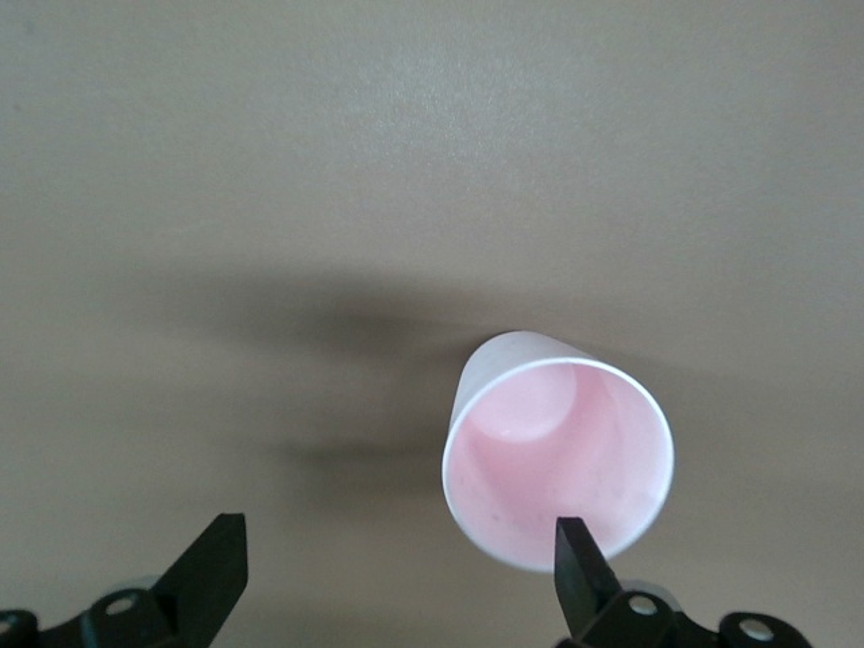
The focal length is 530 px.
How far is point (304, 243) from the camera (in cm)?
22.9
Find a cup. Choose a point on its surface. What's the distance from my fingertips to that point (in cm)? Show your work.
Where the fingertips would meet: at (403, 527), depth ≈ 16.4 cm
Cup: at (556, 438), depth ≈ 23.9 cm
Forward = object depth − fingertip depth = 23.9 − 16.4 = 7.5 cm
Right of the fingertips ≈ 6.6 cm
Down from the fingertips ≈ -1.3 cm
Distance = √(forward² + right² + down²) = √(7.5² + 6.6² + (-1.3)²) = 10.1 cm
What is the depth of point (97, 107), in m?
0.21
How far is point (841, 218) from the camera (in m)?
0.23
